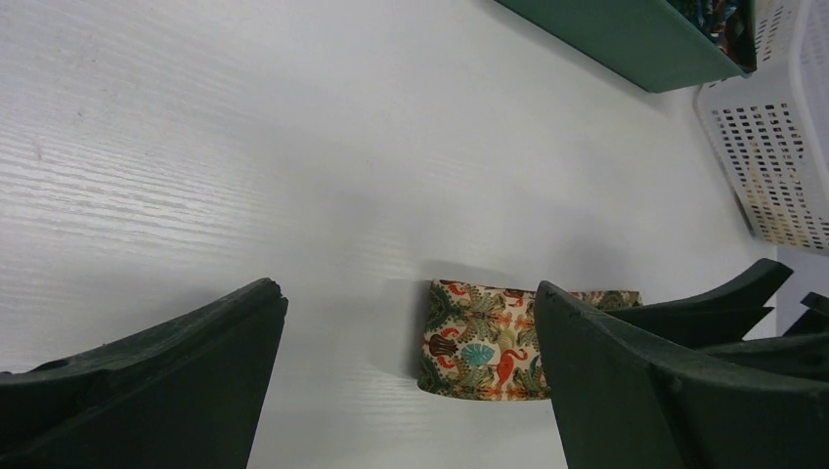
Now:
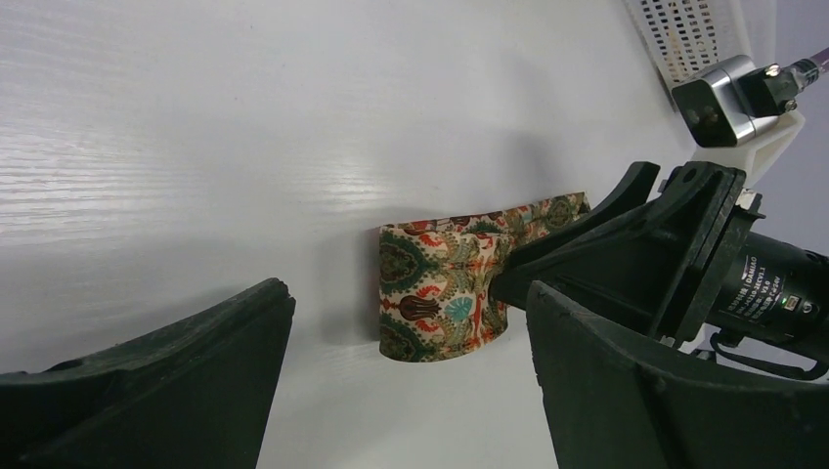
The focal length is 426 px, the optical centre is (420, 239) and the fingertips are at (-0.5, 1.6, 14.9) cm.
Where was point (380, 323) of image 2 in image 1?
[420, 359]
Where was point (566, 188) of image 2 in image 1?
[621, 284]
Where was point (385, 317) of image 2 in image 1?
[422, 352]
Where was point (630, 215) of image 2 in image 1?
[679, 303]
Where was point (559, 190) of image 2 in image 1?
[614, 285]
